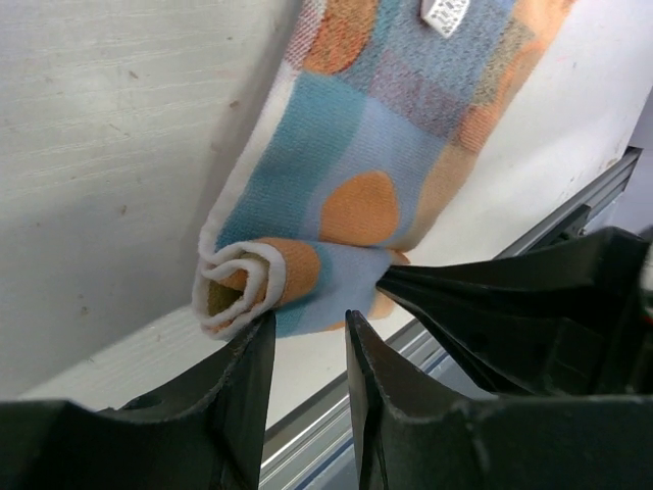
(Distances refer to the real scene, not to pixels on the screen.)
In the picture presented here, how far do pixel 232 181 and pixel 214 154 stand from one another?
1.1 cm

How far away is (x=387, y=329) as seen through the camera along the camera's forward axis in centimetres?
28.6

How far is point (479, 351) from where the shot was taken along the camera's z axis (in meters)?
0.148

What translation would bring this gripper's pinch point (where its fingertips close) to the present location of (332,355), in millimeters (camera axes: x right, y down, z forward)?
(7, 43, 101)

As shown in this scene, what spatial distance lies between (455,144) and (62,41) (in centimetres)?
15.6

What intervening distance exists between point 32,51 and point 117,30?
2.0 centimetres

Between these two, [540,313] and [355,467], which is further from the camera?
[355,467]

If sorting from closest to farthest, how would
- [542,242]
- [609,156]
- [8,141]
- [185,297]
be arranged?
[8,141] → [185,297] → [542,242] → [609,156]

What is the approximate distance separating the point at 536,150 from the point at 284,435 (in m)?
0.299

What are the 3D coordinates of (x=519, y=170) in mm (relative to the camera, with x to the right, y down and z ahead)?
(156, -65, 330)

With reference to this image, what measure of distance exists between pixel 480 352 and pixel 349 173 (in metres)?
0.084

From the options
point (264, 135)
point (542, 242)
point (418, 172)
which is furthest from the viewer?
point (542, 242)

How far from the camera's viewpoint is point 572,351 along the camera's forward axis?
4.61 inches

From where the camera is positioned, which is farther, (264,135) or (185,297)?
(185,297)

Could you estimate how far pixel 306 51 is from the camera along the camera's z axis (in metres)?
0.126

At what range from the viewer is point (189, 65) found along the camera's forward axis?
0.118m

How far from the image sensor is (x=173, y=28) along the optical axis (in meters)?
0.111

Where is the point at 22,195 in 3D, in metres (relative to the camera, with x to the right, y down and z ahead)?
(-0.082, -0.014, 0.103)

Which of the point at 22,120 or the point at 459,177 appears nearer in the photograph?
the point at 22,120

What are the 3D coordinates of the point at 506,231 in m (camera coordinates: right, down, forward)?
(0.161, -0.016, 0.369)

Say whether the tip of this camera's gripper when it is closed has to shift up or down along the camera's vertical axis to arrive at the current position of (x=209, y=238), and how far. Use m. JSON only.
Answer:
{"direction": "up", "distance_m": 0.028}

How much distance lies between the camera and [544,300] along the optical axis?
133 mm

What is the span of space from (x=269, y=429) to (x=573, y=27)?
346 mm

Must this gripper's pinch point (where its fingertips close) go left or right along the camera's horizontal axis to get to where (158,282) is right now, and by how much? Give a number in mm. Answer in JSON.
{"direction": "left", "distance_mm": 55}

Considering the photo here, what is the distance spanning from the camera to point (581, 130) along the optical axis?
392mm

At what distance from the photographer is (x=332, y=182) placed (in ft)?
0.510

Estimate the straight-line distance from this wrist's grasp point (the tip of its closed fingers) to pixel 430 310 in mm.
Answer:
59
